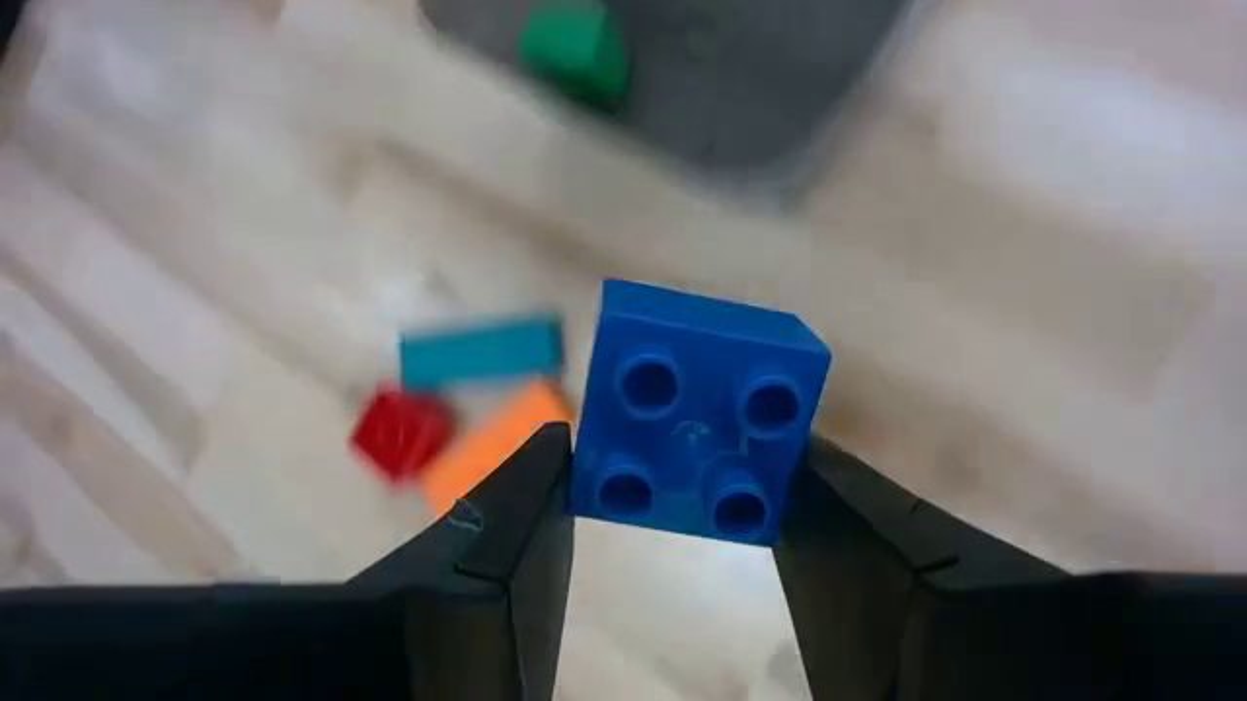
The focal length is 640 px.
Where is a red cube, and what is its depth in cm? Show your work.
Location: (404, 427)
Endpoints: (370, 461), (432, 396)
Apparent size = √((432 − 370)² + (461 − 396)²) = 90 px
Real size ≈ 3.7 cm
Depth = focal length × real size ÷ apparent size = 640 × 3.7 ÷ 90 = 26.3 cm
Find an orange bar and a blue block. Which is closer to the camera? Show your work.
Orange bar: pixel (474, 456), depth ≈ 26.2 cm
Blue block: pixel (708, 367), depth ≈ 8.2 cm
Compare the depths: 8.2 < 26.2
Closer to the camera: blue block
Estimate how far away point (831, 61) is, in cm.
23.6
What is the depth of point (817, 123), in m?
0.24
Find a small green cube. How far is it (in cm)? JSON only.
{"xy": [573, 55], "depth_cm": 23.0}
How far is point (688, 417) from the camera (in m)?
0.08
